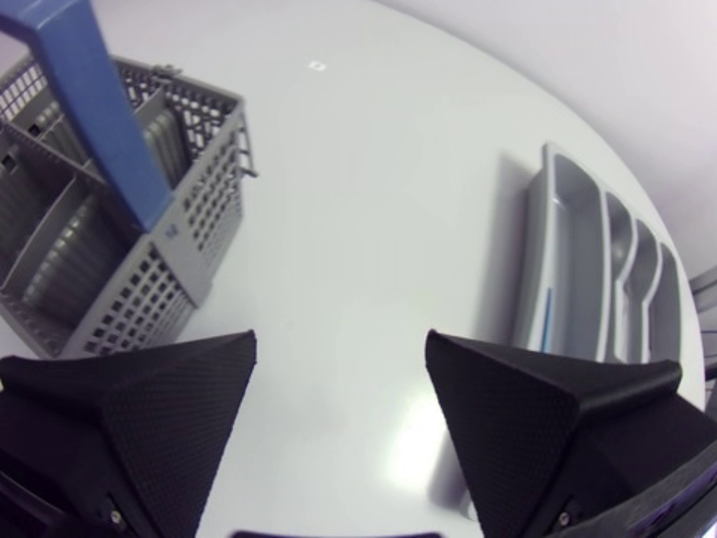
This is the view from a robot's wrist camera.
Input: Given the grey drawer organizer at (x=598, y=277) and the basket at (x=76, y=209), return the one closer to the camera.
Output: basket
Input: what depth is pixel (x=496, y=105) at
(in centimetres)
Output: 40.4
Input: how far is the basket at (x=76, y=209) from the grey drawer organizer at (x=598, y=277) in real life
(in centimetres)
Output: 40.1
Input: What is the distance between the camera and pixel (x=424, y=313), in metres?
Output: 0.259
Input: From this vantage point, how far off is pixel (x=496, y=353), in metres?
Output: 0.070
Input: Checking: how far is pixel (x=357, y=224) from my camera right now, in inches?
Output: 10.8
